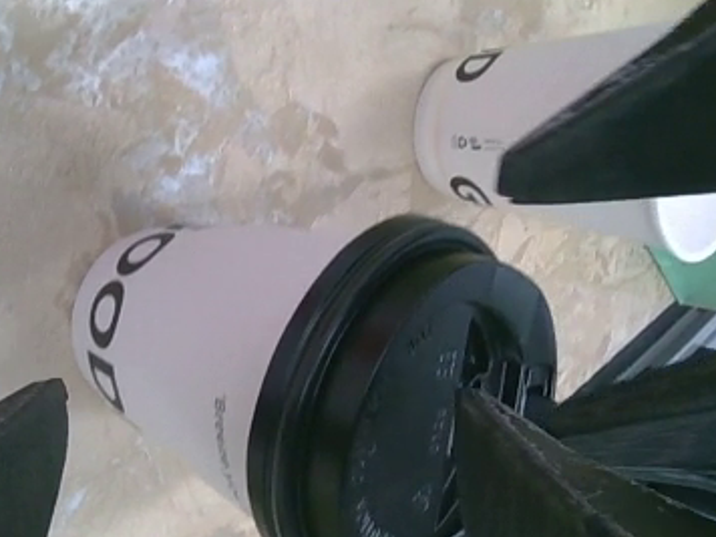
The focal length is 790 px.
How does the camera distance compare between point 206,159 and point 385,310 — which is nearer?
point 385,310

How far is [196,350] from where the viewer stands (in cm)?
17.7

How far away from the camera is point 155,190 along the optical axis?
0.249 metres

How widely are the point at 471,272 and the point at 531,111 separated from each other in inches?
5.50

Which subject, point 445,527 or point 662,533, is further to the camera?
point 445,527

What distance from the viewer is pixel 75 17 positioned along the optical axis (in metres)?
0.221

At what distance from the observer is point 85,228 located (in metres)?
0.233

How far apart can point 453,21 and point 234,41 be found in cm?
12.1

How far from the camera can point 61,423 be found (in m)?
0.141

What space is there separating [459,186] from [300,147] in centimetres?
7.5

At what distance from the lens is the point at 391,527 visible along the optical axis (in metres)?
0.166

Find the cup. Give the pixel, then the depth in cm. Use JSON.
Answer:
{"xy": [218, 369], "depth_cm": 16.9}

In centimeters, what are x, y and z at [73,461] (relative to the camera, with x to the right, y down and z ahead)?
(-9.0, 6.1, 24.1)

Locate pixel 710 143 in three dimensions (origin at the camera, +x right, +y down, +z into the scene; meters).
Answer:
(0.070, -0.025, 0.160)

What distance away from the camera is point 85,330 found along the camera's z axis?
223 mm

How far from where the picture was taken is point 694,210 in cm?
28.6

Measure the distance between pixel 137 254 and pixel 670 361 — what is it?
0.456 m
